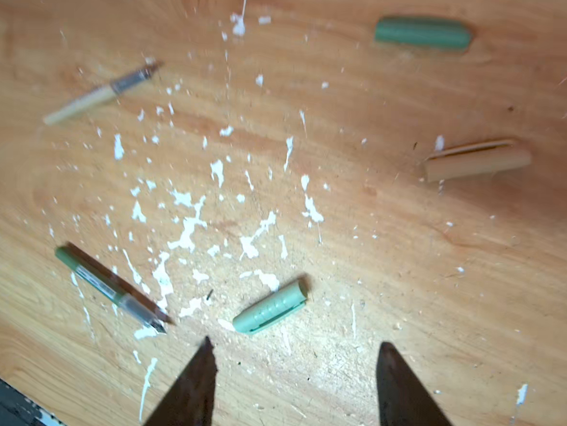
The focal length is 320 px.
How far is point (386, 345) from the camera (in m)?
0.097
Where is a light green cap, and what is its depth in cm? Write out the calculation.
Location: (269, 309)
Opposite edges: (234, 329), (309, 285)
Size in the image = √((309 - 234)² + (329 - 285)²) = 87 px
Actual size ≈ 6.6 cm
Distance = focal length × actual size / size in the image = 320 × 6.6 / 87 = 24.3 cm
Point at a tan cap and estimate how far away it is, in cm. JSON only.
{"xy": [476, 160], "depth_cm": 19.8}
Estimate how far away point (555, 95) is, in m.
0.196
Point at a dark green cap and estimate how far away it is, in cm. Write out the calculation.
Location: (422, 31)
Opposite edges: (375, 25), (472, 37)
Size in the image = √((472 - 375)² + (37 - 25)²) = 98 px
Actual size ≈ 6.0 cm
Distance = focal length × actual size / size in the image = 320 × 6.0 / 98 = 19.6 cm
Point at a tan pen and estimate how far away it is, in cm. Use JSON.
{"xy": [102, 95], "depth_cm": 27.5}
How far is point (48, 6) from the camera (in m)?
0.306
